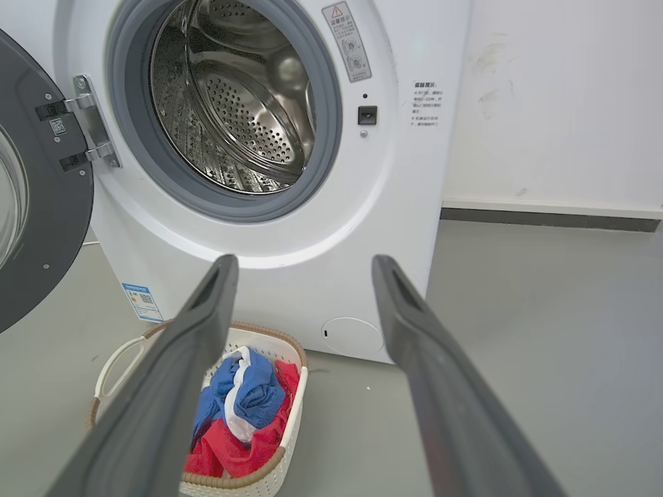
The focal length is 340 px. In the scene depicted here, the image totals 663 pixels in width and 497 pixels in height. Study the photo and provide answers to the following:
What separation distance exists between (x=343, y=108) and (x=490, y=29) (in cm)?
62.5

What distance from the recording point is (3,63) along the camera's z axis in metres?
0.359

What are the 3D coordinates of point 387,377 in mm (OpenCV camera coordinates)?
(104, 248, 669)

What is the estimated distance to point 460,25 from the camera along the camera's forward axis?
331 mm

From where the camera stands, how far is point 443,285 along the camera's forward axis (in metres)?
0.883

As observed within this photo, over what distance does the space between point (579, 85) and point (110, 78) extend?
99.8 centimetres

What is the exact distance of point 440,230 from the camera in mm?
1076

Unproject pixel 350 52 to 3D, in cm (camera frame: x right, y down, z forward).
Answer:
(2.0, -21.6, 37.6)

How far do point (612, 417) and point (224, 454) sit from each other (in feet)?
2.087

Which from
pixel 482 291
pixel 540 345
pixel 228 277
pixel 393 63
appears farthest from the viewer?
pixel 482 291

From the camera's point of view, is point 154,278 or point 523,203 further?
point 523,203

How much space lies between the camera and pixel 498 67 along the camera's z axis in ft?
2.786

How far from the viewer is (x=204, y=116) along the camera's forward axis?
2.666ft

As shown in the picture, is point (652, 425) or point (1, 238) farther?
point (652, 425)

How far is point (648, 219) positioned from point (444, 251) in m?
0.579

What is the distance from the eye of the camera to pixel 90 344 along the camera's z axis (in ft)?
2.407

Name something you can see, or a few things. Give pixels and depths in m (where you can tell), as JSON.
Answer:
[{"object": "washing machine door", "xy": [59, 201], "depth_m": 0.454}, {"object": "white wall", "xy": [583, 103], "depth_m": 0.868}, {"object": "white laundry basket", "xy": [290, 407]}]

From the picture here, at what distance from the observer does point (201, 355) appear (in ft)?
0.257
